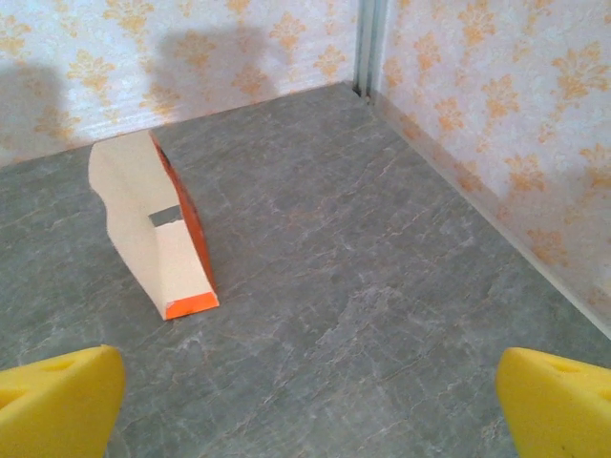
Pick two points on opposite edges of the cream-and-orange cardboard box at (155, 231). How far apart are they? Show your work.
Real span ≈ 18.1 cm
Endpoints: (120, 135), (186, 315)
Span in the image = √((186 − 120)² + (315 − 135)²) = 192 px
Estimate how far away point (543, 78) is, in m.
0.381
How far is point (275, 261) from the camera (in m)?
0.405
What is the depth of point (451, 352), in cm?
33.5
